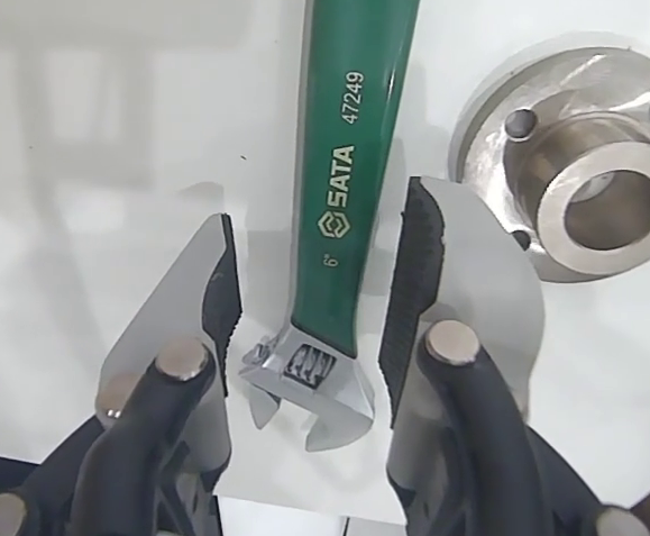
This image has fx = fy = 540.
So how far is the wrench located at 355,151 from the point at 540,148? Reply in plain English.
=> roughly 4.0 centimeters
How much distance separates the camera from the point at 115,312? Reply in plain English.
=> Its depth is about 16.8 centimeters.
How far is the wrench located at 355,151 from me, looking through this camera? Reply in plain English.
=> It's 12.1 centimeters away.
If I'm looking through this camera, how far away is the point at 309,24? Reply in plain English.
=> Somewhere near 11.6 centimeters.
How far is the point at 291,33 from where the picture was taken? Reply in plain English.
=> Close to 11.7 centimeters.
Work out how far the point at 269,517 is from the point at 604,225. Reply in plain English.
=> Roughly 65.0 centimeters.
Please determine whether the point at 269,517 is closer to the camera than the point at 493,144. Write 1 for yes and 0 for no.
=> 0
